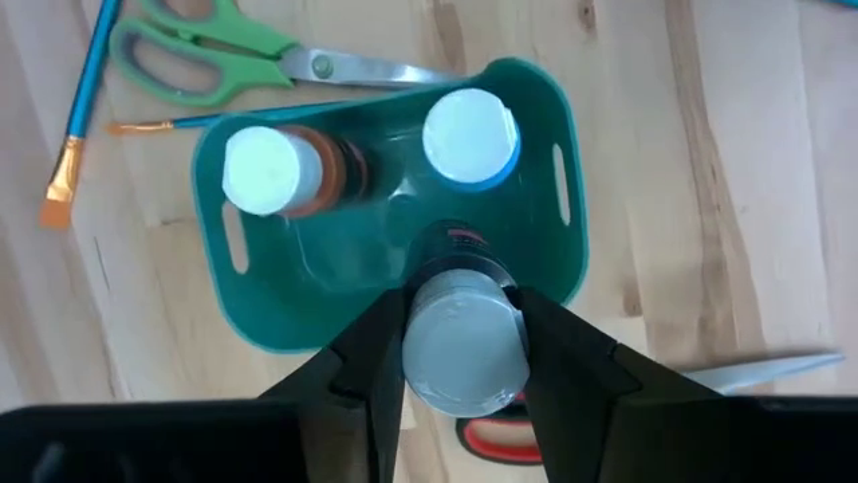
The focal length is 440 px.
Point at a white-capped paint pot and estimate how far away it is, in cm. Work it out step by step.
Position in the image: (472, 138)
Edge pixels: (439, 172), (505, 107)
Size in pixels = √((505 - 439)² + (172 - 107)²) = 93 px
Physical size ≈ 2.6 cm
Distance = focal length × physical size / size in pixels = 440 × 2.6 / 93 = 12.3 cm
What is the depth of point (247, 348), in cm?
25.3
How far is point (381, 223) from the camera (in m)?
0.231
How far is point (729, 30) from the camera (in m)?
0.203
